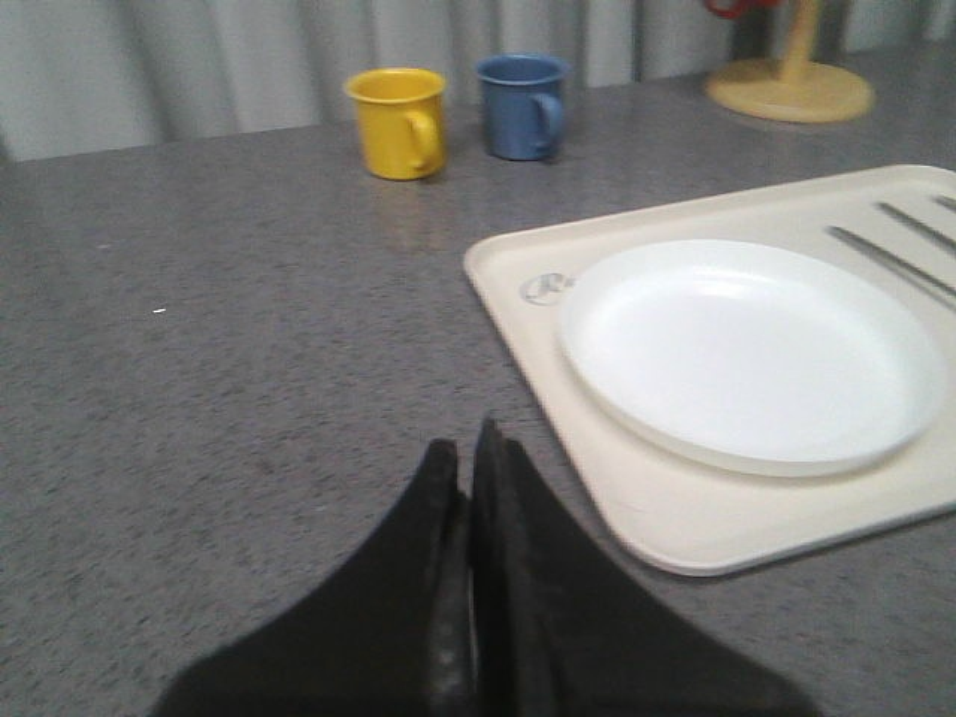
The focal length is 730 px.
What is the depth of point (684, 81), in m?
0.758
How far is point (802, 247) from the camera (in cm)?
47.9
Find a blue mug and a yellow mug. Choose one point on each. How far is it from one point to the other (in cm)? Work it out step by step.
Blue mug: pixel (519, 82), depth ~ 56.9 cm
Yellow mug: pixel (386, 88), depth ~ 60.2 cm
Offset in the image plane ~ 10.7 cm
Depth offset = 60.2 - 56.9 = 3.3 cm
Distance = sqrt(offset in the image plane**2 + depth offset**2) = sqrt(10.7**2 + 3.3**2) = 11.2 cm
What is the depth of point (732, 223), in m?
0.507
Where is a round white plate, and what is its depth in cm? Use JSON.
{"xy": [755, 359], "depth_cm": 38.7}
